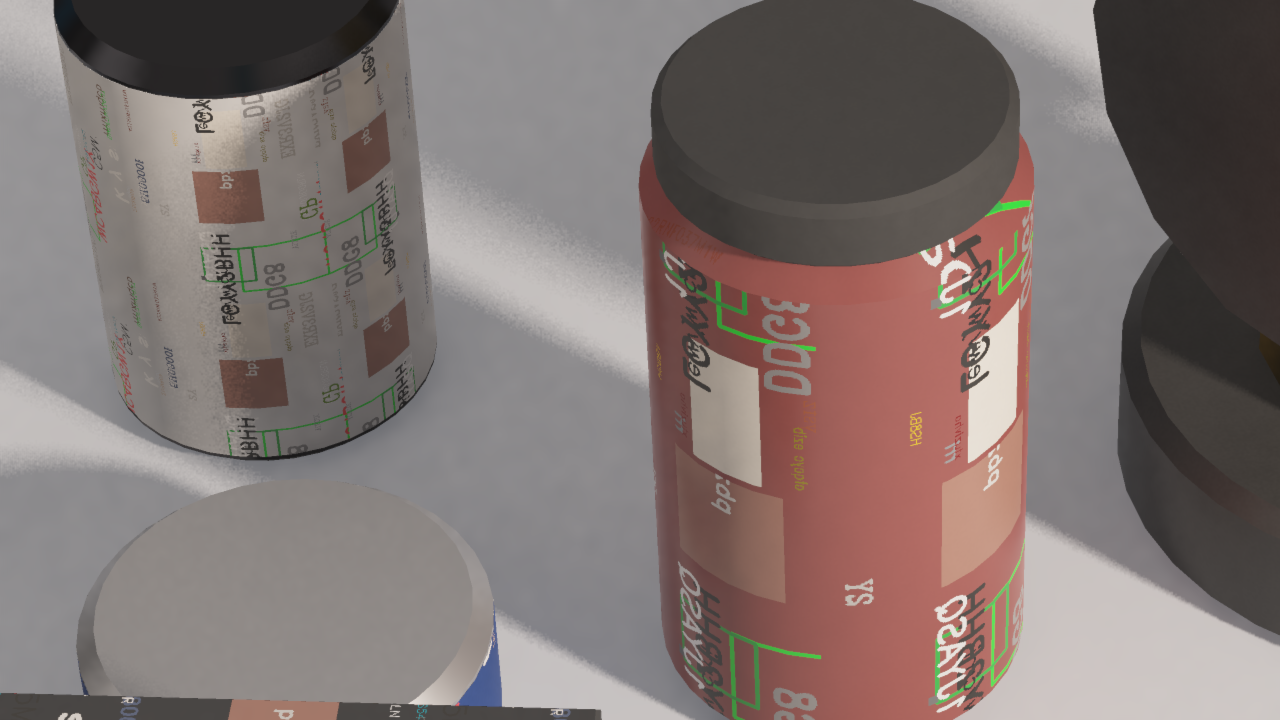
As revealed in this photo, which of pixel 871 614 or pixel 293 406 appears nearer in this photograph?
pixel 871 614

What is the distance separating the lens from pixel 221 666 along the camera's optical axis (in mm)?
839

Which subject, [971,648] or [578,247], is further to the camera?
[578,247]

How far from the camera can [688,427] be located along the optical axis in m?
0.817

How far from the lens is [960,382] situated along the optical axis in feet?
2.621

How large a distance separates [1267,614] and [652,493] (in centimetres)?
13.9

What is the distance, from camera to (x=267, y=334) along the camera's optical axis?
35.68 inches

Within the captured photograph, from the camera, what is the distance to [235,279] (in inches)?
35.26

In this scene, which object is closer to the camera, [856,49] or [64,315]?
[856,49]

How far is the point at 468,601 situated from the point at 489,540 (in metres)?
0.065

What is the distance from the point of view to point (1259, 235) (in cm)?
83.6

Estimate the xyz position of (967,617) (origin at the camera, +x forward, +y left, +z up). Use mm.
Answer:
(843, -66, -52)

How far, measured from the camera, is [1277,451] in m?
0.873

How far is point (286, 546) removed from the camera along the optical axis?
0.864m

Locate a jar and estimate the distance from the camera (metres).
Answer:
(839, 360), 0.786 metres

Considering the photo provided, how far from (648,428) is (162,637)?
141mm

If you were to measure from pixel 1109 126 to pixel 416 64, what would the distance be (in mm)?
172

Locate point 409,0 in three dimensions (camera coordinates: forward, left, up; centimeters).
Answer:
(106.3, 5.8, 9.1)
